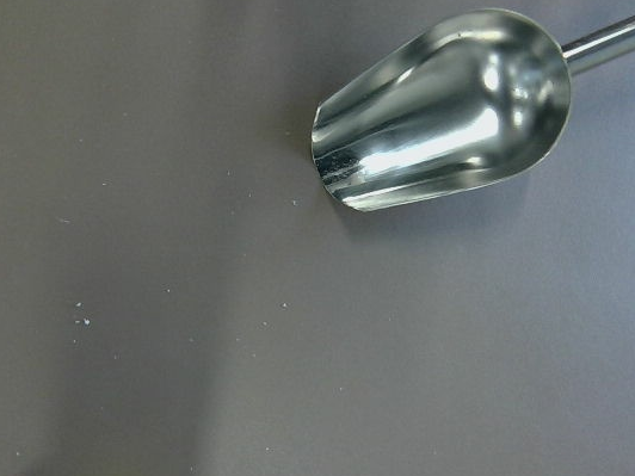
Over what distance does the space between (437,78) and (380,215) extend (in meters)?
0.086

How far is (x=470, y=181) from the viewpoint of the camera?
318 mm

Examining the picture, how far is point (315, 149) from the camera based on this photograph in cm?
33.0

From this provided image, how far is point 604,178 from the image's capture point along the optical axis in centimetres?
35.0

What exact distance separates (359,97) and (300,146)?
4.7 centimetres

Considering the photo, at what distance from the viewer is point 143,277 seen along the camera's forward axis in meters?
0.330

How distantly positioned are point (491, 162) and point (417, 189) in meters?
0.044

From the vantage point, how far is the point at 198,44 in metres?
0.339

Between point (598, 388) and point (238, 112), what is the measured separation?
281 millimetres

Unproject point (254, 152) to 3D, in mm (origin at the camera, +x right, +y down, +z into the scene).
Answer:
(-38, -53, 338)

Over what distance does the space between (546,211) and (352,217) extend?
0.399 ft

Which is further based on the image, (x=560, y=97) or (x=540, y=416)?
(x=540, y=416)

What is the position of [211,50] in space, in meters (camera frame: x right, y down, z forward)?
(-0.065, -0.115, 0.339)

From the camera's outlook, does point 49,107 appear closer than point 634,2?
Yes

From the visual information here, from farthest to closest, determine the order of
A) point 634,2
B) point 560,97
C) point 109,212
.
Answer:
1. point 634,2
2. point 109,212
3. point 560,97

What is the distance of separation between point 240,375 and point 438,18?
9.97 inches

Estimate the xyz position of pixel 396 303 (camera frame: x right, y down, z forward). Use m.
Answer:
(0.049, 0.040, 0.338)

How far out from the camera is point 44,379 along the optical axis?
323 mm

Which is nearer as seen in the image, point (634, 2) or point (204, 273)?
point (204, 273)

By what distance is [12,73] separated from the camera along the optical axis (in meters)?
0.331

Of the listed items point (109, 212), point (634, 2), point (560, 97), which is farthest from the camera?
point (634, 2)

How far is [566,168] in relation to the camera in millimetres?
349

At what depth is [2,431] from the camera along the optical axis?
0.321 m
